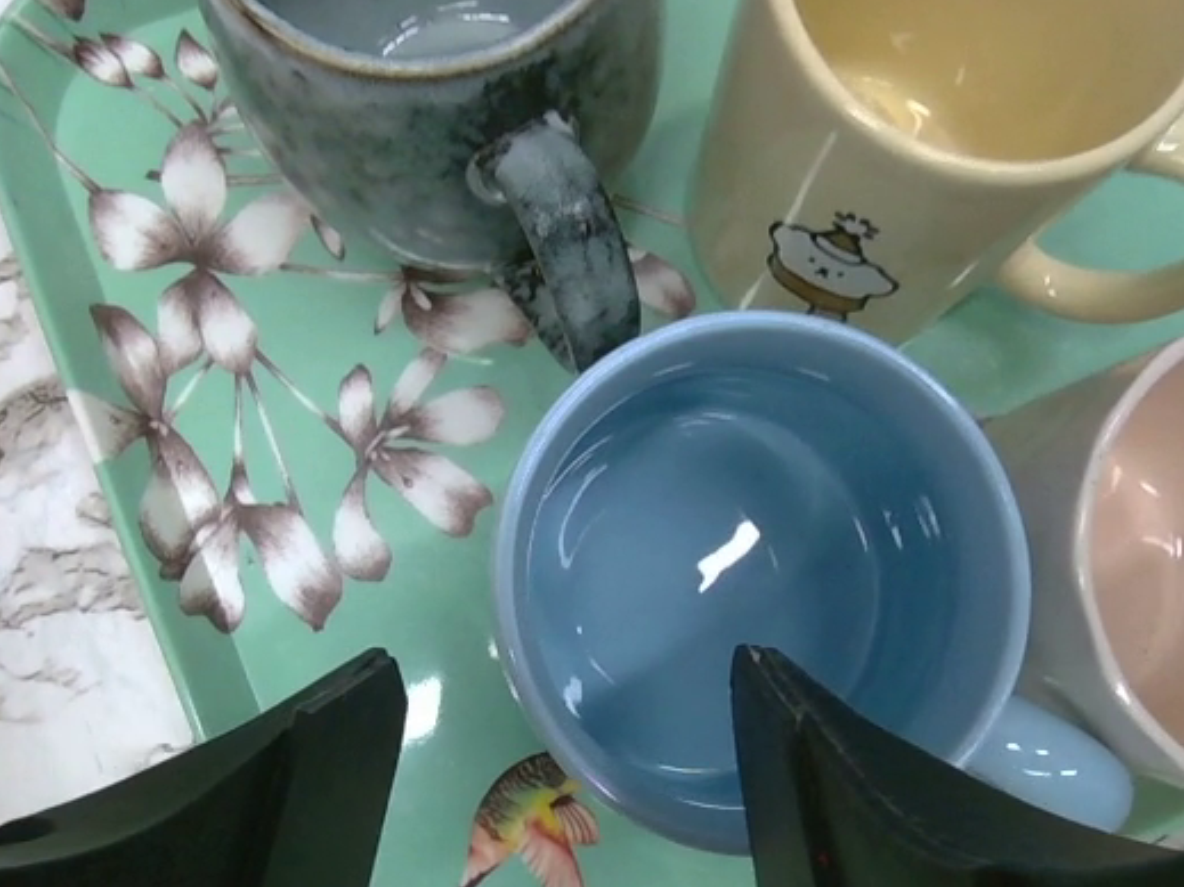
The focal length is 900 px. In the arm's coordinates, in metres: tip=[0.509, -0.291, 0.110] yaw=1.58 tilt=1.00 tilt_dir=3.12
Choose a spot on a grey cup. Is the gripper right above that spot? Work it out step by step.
Grey cup: pixel (455, 131)
Spot straight below the gripper: (565, 665)
Error right in the image ≈ -0.020 m
Error up in the image ≈ 0.096 m
Image right, in the arm's axes = (cos(yaw), sin(yaw)) = (cos(1.58), sin(1.58)) = (-0.009, 1.000)
Image up, in the arm's axes = (-sin(yaw), cos(yaw)) = (-1.000, -0.009)
Move = error right * image right + error up * image up = -0.020 * (-0.009, 1.000) + 0.096 * (-1.000, -0.009) = (-0.096, -0.021) m
Target = tip + move = (0.509, -0.291) + (-0.096, -0.021) = (0.413, -0.312) m
Distance to move = sqrt((-0.096)^2 + (-0.021)^2) = 0.098 m
Lined up (within 0.02 m)? 0.098 >= 0.02, so no
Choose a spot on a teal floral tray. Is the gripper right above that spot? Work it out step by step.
Teal floral tray: pixel (309, 411)
Spot straight below the gripper: (565, 665)
Error right in the image ≈ -0.065 m
Error up in the image ≈ 0.067 m
Image right, in the arm's axes = (cos(yaw), sin(yaw)) = (cos(1.58), sin(1.58)) = (-0.009, 1.000)
Image up, in the arm's axes = (-sin(yaw), cos(yaw)) = (-1.000, -0.009)
Move = error right * image right + error up * image up = -0.065 * (-0.009, 1.000) + 0.067 * (-1.000, -0.009) = (-0.066, -0.066) m
Target = tip + move = (0.509, -0.291) + (-0.066, -0.066) = (0.443, -0.357) m
Distance to move = sqrt((-0.066)^2 + (-0.066)^2) = 0.093 m
Lined up (within 0.02 m)? 0.093 >= 0.02, so no
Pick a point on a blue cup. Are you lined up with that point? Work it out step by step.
Blue cup: pixel (753, 475)
Spot straight below the gripper: (565, 665)
Error right in the image ≈ 0.045 m
Error up in the image ≈ 0.046 m
Image right, in the arm's axes = (cos(yaw), sin(yaw)) = (cos(1.58), sin(1.58)) = (-0.009, 1.000)
Image up, in the arm's axes = (-sin(yaw), cos(yaw)) = (-1.000, -0.009)
Move = error right * image right + error up * image up = 0.045 * (-0.009, 1.000) + 0.046 * (-1.000, -0.009) = (-0.046, 0.045) m
Target = tip + move = (0.509, -0.291) + (-0.046, 0.045) = (0.463, -0.246) m
Distance to move = sqrt((-0.046)^2 + 0.045^2) = 0.064 m
Lined up (within 0.02 m)? 0.064 >= 0.02, so no
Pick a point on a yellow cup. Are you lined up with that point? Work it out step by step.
Yellow cup: pixel (890, 149)
Spot straight below the gripper: (565, 665)
Error right in the image ≈ 0.053 m
Error up in the image ≈ 0.084 m
Image right, in the arm's axes = (cos(yaw), sin(yaw)) = (cos(1.58), sin(1.58)) = (-0.009, 1.000)
Image up, in the arm's axes = (-sin(yaw), cos(yaw)) = (-1.000, -0.009)
Move = error right * image right + error up * image up = 0.053 * (-0.009, 1.000) + 0.084 * (-1.000, -0.009) = (-0.084, 0.052) m
Target = tip + move = (0.509, -0.291) + (-0.084, 0.052) = (0.425, -0.239) m
Distance to move = sqrt((-0.084)^2 + 0.052^2) = 0.099 m
Lined up (within 0.02 m)? 0.099 >= 0.02, so no
